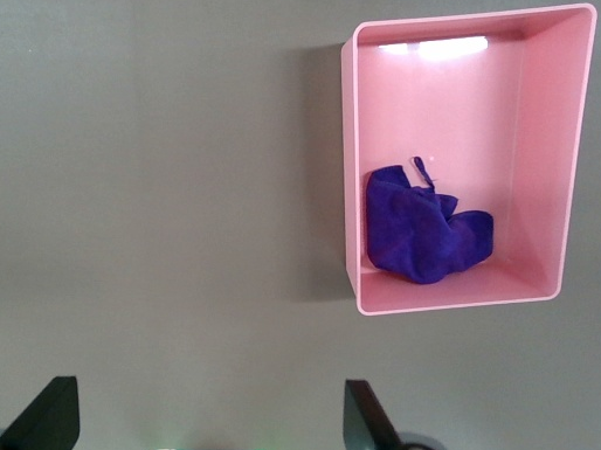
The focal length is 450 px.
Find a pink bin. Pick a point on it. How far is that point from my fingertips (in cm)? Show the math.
Where the fingertips would meet: pixel (216, 389), depth ~ 16.4 cm
Pink bin: pixel (472, 94), depth ~ 55.5 cm
Ahead = object depth - fingertip depth = 55.5 - 16.4 = 39.1 cm
Right of the fingertips ~ 29.1 cm
Down from the fingertips ~ -22.2 cm
Straight-line distance = sqrt(ahead**2 + right**2 + down**2) = sqrt(39.1**2 + 29.1**2 + (-22.2)**2) = 53.6 cm
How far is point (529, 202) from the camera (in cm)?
56.2
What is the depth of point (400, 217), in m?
0.563
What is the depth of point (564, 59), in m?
0.481
